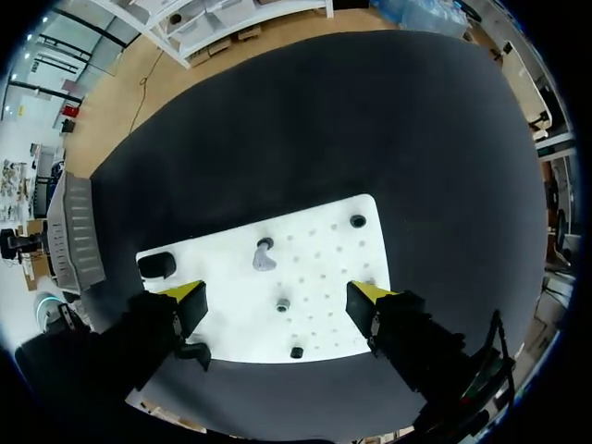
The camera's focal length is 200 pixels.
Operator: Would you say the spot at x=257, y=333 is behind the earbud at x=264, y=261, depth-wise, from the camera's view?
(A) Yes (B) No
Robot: (A)
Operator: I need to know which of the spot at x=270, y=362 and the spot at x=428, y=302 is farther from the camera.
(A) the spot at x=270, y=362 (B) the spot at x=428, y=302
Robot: (A)
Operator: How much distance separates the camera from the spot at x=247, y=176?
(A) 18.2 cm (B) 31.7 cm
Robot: (A)
